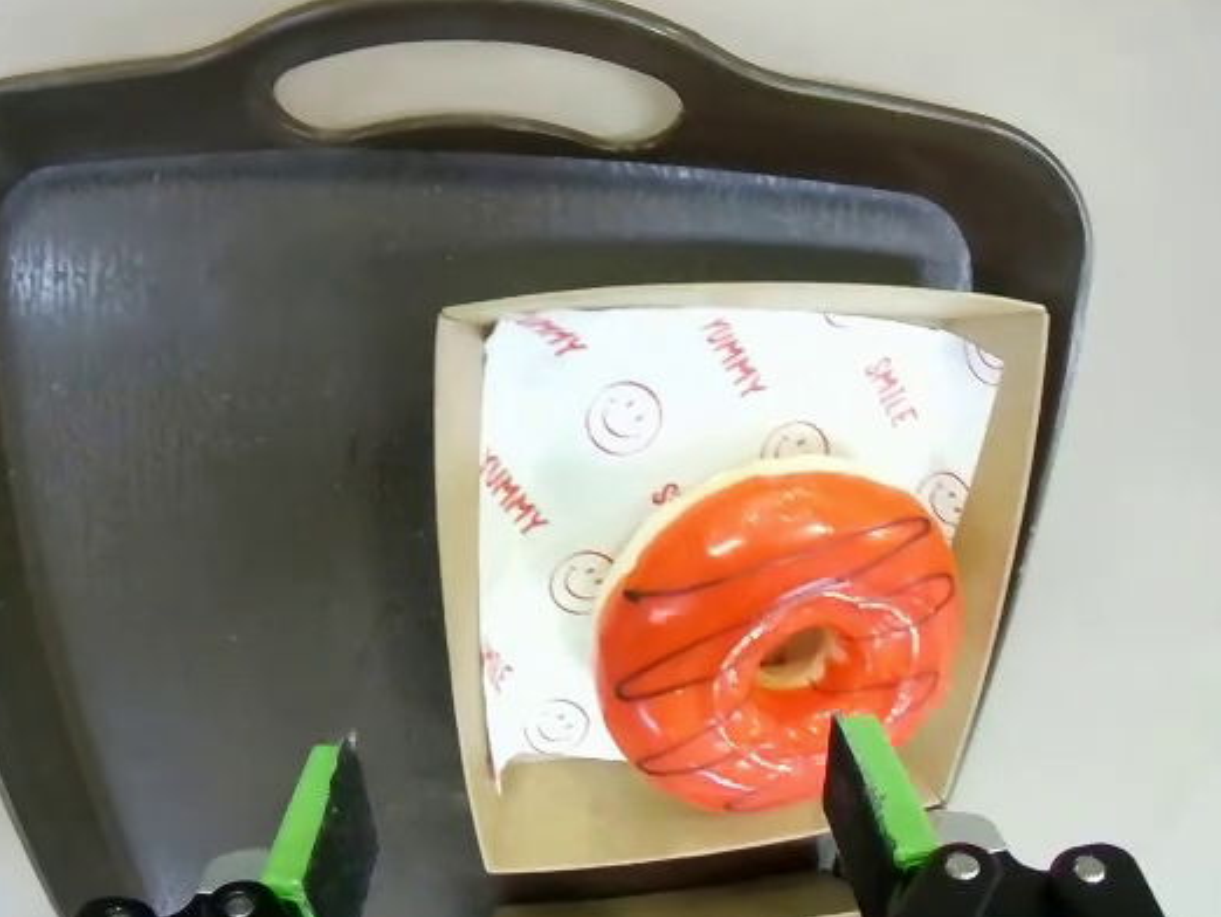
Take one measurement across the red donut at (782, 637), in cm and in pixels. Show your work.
Physical size ≈ 8.9 cm
Edges: (613, 740), (936, 525)
Size in the image = √((936 − 613)² + (740 − 525)²) = 388 px
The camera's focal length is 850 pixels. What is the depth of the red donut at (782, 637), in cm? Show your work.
Distance = focal length × physical size / size in the image = 850 × 8.9 / 388 = 19.5 cm
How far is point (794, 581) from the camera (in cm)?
17.3
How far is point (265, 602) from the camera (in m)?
0.21
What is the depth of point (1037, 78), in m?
0.19
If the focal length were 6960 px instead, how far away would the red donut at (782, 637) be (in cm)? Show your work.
Distance = focal length × physical size / size in the image = 6960 × 8.9 / 388 = 159.6 cm
